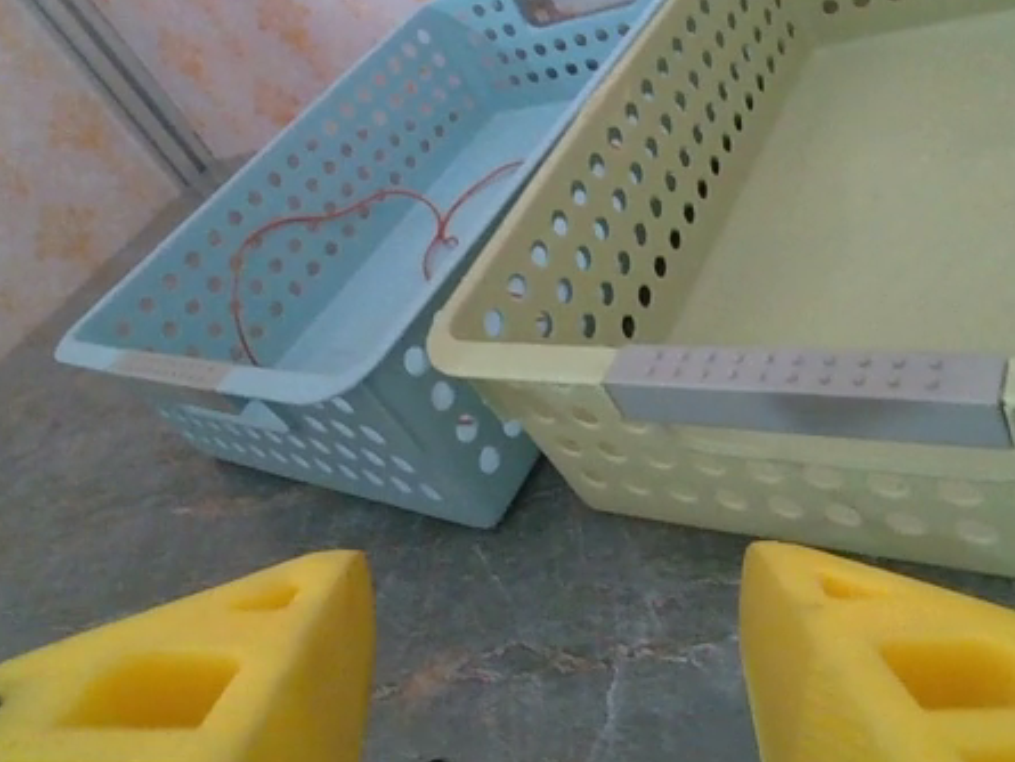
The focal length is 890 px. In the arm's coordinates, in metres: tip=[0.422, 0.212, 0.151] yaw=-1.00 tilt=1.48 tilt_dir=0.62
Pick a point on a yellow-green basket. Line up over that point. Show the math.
Yellow-green basket: at (813, 388)
Spot straight below the gripper: below the image
Error right in the image ≈ 0.031 m
Error up in the image ≈ 0.065 m
Image right, in the arm's axes = (cos(yaw), sin(yaw)) = (cos(-1.00), sin(-1.00)) = (0.540, -0.841)
Image up, in the arm's axes = (-sin(yaw), cos(yaw)) = (0.841, 0.540)
Move = error right × image right + error up × image up = 0.031 × (0.540, -0.841) + 0.065 × (0.841, 0.540) = (0.071, 0.009) m
Target = tip + move = (0.422, 0.212) + (0.071, 0.009) = (0.493, 0.221) m
Length of the move = √(0.071² + 0.009²) = 0.072 m
Lined up before moving (within 0.02 m)? 0.072 ≥ 0.02, so no
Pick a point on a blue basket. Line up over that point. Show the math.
Blue basket: at (156, 361)
Spot straight below the gripper: below the image
Error right in the image ≈ -0.175 m
Error up in the image ≈ 0.183 m
Image right, in the arm's axes = (cos(yaw), sin(yaw)) = (cos(-1.00), sin(-1.00)) = (0.540, -0.841)
Image up, in the arm's axes = (-sin(yaw), cos(yaw)) = (0.841, 0.540)
Move = error right × image right + error up × image up = -0.175 × (0.540, -0.841) + 0.183 × (0.841, 0.540) = (0.059, 0.246) m
Target = tip + move = (0.422, 0.212) + (0.059, 0.246) = (0.481, 0.458) m
Length of the move = √(0.059² + 0.246²) = 0.253 m
Lined up before moving (within 0.02 m)? 0.253 ≥ 0.02, so no
